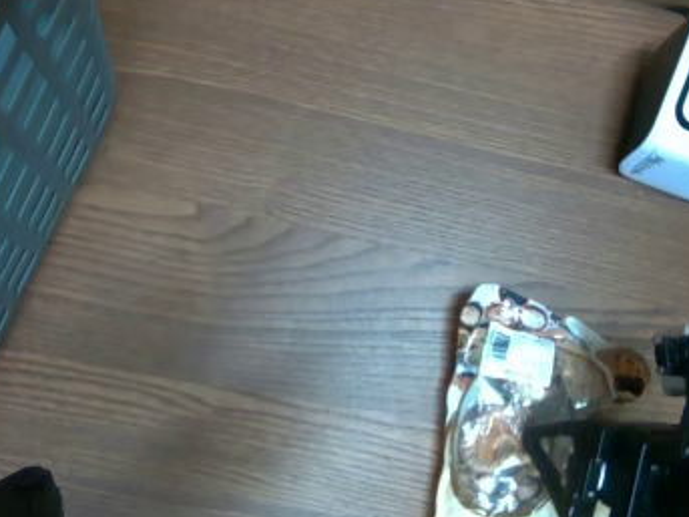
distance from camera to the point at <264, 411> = 457 millimetres
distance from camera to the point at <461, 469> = 455 millimetres
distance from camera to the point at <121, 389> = 450 millimetres
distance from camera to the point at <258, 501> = 447 millimetres
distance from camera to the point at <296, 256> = 476 millimetres
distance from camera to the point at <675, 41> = 473 millimetres
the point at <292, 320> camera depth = 468 millimetres
